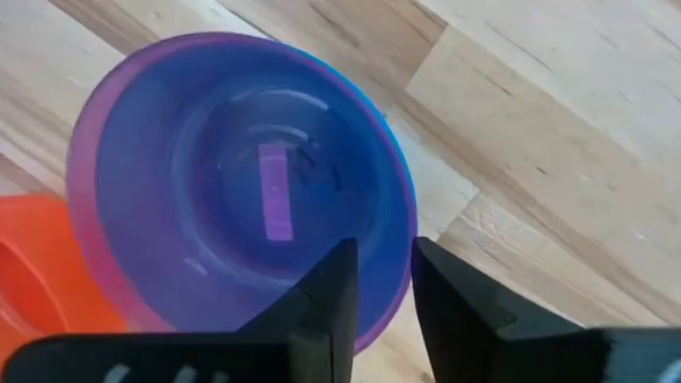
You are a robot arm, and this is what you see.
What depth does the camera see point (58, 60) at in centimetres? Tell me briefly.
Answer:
Estimated at 18 centimetres.
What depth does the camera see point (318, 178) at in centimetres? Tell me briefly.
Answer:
Estimated at 16 centimetres.
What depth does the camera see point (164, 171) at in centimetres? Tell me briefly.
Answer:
Estimated at 15 centimetres.
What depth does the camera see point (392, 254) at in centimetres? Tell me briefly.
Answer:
Estimated at 14 centimetres.
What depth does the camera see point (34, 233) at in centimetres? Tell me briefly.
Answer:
Estimated at 17 centimetres.
